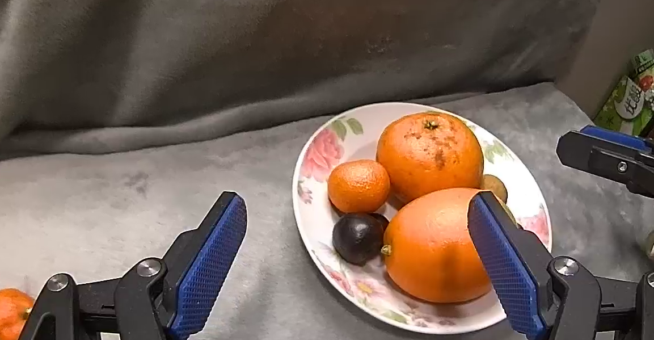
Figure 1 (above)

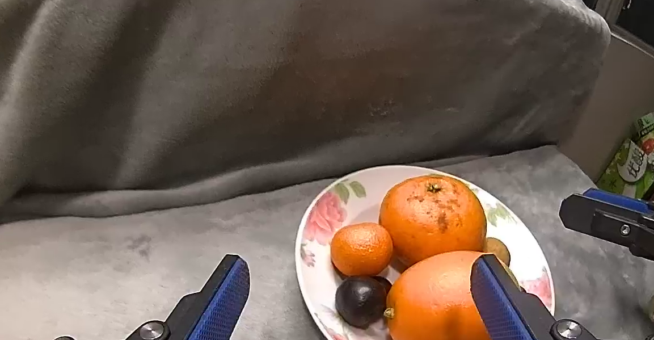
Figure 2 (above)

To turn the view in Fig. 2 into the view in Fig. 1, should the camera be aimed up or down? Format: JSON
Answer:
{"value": "down"}
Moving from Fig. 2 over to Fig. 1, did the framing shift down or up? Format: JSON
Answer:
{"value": "down"}
